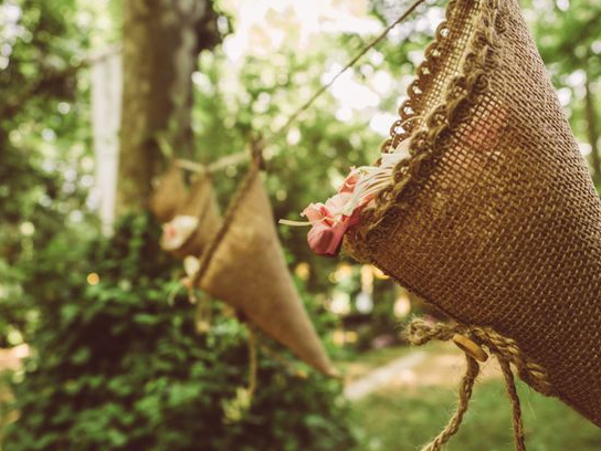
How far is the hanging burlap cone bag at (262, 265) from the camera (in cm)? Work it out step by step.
Opposite edges: (252, 168), (330, 375)
True size ≈ 24.0 cm
Apparent size = √((330 - 252)² + (375 - 168)²) = 221 px
Focal length ≈ 610 px
Distance from the camera = focal length × true size / apparent size = 610 × 24.0 / 221 = 66.2 cm
